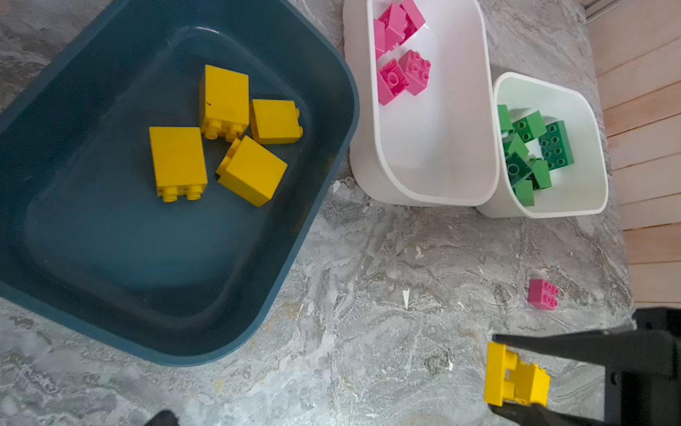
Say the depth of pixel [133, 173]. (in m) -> 0.255 m or so.
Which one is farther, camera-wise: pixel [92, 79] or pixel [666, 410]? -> Looks like pixel [92, 79].
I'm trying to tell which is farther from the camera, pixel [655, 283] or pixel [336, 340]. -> Pixel [655, 283].
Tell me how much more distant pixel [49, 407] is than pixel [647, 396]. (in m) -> 0.042 m.
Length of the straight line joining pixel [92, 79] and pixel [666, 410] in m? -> Estimated: 0.356 m.
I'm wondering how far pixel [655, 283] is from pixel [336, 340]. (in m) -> About 0.705 m.
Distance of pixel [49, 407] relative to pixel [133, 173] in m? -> About 0.148 m apart.
